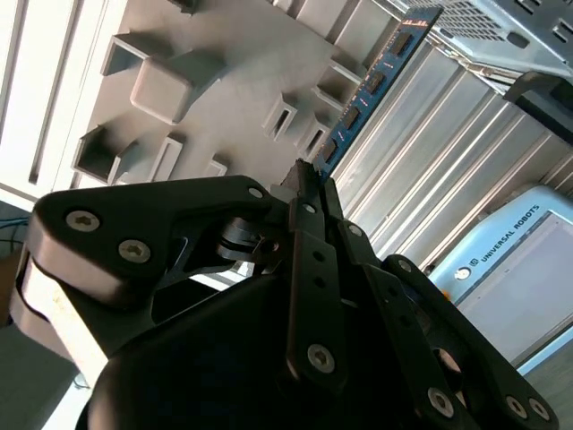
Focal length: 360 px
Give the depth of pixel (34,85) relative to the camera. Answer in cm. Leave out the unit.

32.3

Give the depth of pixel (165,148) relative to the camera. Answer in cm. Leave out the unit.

33.5

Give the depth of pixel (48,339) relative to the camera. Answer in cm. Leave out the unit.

8.5

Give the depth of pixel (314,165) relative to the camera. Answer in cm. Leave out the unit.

17.1

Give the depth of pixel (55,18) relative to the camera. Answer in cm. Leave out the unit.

29.7

